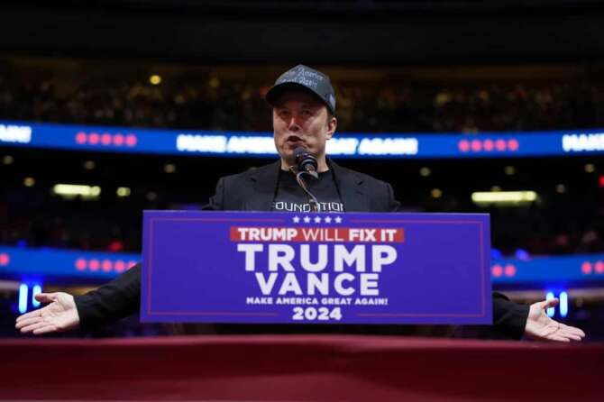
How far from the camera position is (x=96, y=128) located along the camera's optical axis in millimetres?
13867

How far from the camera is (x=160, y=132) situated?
46.3ft

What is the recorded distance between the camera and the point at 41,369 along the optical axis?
993 millimetres

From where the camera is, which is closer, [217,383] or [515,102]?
[217,383]

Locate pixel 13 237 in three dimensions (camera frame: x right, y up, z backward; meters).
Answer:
(-5.48, -0.69, -13.68)

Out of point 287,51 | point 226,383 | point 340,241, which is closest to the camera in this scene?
point 226,383

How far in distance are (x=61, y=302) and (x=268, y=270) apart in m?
0.47

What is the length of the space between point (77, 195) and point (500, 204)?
987cm

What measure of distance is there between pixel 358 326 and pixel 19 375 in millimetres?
826

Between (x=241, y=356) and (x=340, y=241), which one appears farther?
(x=340, y=241)

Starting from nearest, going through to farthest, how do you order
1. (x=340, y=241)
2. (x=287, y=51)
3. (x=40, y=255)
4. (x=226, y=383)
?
(x=226, y=383)
(x=340, y=241)
(x=40, y=255)
(x=287, y=51)

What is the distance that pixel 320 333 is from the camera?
1568 mm

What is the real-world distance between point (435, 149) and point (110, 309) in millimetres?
12769

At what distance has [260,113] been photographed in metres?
15.0

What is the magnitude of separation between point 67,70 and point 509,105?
1041 centimetres

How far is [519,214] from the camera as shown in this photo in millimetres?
16156

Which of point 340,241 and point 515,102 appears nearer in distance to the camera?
point 340,241

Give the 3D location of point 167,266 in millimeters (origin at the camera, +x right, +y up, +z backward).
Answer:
(-271, -131, -1450)

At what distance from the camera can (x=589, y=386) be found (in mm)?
993

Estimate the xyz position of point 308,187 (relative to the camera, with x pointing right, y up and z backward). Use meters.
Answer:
(0.02, 0.04, -2.11)

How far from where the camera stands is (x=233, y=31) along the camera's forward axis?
619 inches

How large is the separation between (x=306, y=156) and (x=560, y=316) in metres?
10.9

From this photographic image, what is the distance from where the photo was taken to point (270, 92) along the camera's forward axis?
6.57ft
